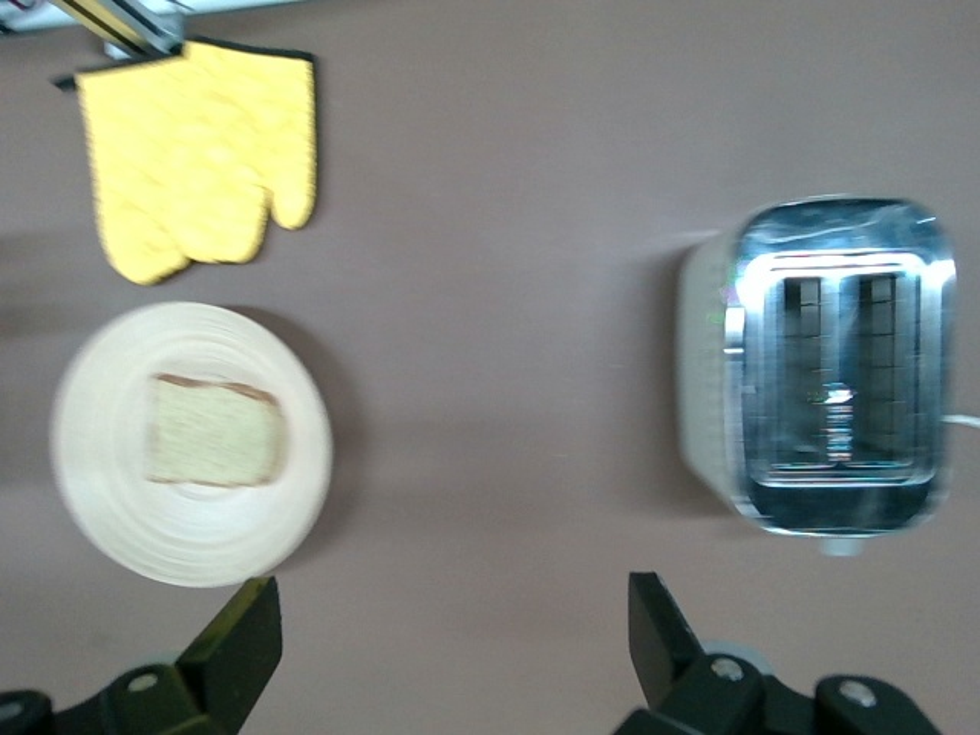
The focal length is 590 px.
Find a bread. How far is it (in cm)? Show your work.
Position in the image: (216, 432)
Endpoints: (151, 427), (285, 437)
Apparent size = sqrt((285 - 151)^2 + (437 - 427)^2) = 134 px
Real size: about 14.9 cm
Depth = focal length * real size / apparent size = 590 * 14.9 / 134 = 65.6 cm
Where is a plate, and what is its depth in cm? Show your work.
Position in the image: (186, 535)
Endpoints: (191, 303), (191, 585)
Apparent size = 585 - 303 = 282 px
Real size: about 30.0 cm
Depth = focal length * real size / apparent size = 590 * 30.0 / 282 = 62.8 cm
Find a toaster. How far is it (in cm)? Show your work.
Position in the image: (815, 329)
Endpoints: (803, 533), (822, 199)
Apparent size = sqrt((822 - 803)^2 + (533 - 199)^2) = 335 px
Real size: about 24.2 cm
Depth = focal length * real size / apparent size = 590 * 24.2 / 335 = 42.6 cm
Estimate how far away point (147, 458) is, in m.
0.637
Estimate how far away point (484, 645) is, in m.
0.643
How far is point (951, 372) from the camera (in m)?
0.585
